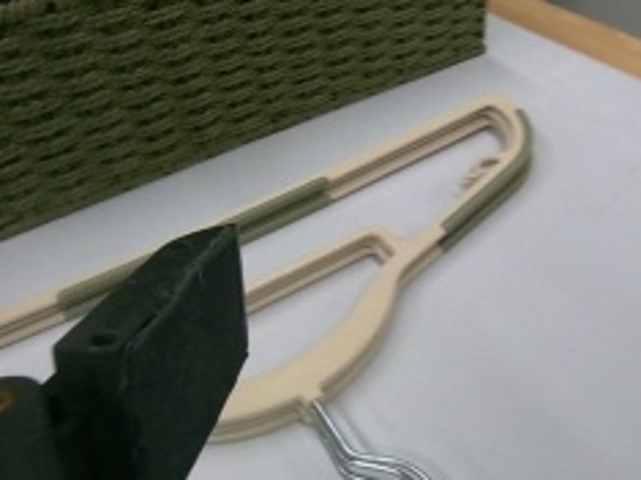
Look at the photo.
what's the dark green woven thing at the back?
a woven basket

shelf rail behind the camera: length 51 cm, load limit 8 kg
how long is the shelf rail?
The shelf rail is 51 cm long.

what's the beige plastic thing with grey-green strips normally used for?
hanging up clothes

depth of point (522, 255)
29.8 centimetres

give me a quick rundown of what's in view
A beige plastic clothes hanger with grey-green strips and a metal hook lies on a white surface. Behind it is a dark green woven basket, and a black gripper finger pokes in from the lower left. A strip of wood-coloured edge shows at the top right.

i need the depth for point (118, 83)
34.5 centimetres

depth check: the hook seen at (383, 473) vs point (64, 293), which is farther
point (64, 293)

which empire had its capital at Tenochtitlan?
the Aztec Empire

